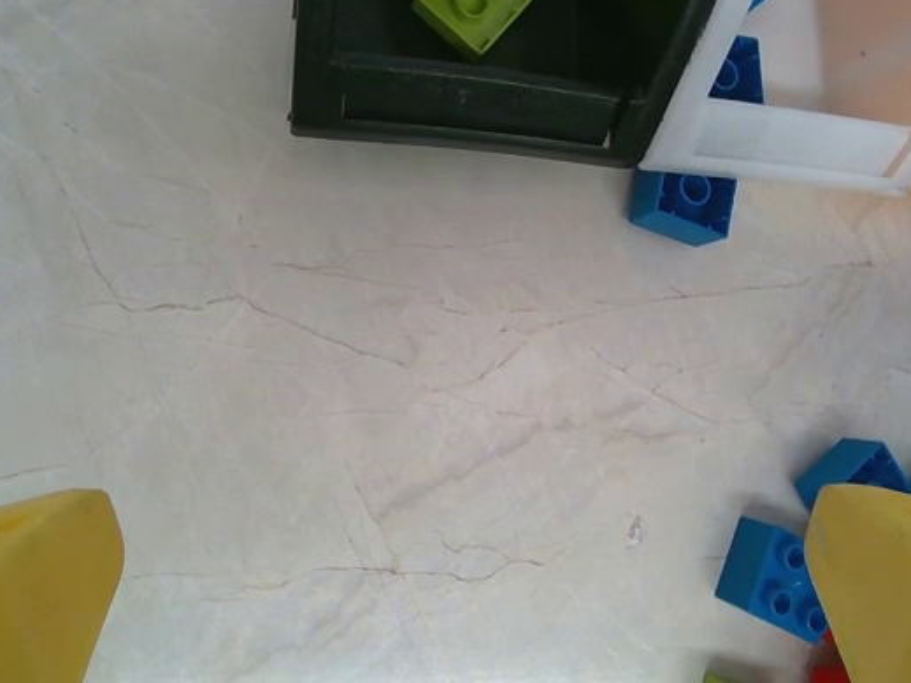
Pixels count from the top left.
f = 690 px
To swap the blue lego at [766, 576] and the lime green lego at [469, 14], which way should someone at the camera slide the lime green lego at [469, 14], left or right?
right
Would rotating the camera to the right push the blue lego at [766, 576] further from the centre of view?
no
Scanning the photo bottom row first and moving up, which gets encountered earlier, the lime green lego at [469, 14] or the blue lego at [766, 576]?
the blue lego
